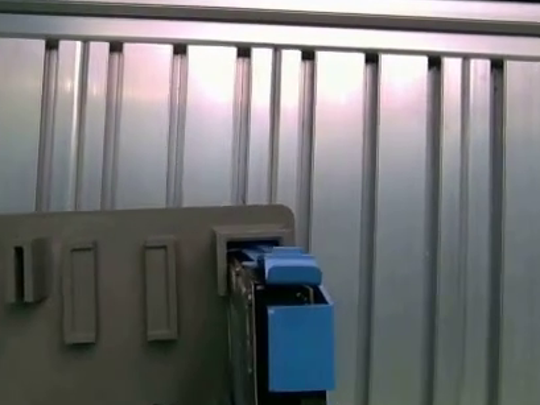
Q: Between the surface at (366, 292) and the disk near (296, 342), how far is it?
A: About 0.174 m.
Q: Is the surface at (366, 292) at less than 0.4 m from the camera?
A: Yes.
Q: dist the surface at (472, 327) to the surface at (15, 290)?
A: About 0.270 m.
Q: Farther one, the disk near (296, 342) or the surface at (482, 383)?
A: The surface at (482, 383).
